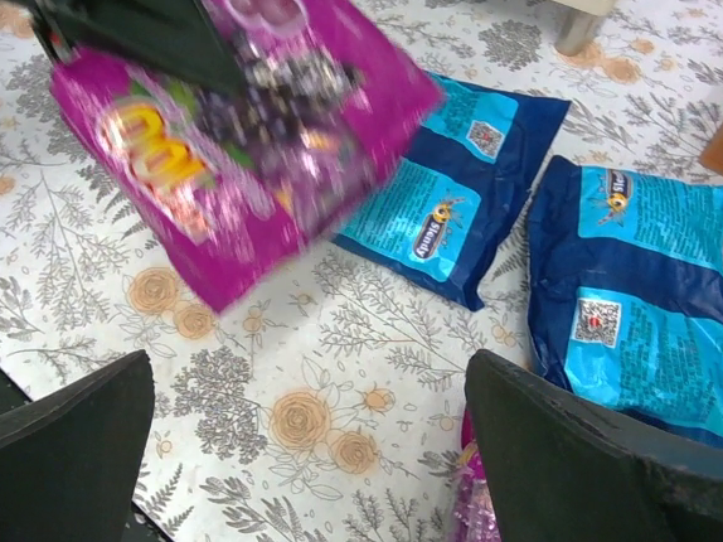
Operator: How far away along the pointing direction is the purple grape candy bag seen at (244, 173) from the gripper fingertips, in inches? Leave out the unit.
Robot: 4.7
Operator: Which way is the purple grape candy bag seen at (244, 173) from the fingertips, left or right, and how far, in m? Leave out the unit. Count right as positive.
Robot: -0.030
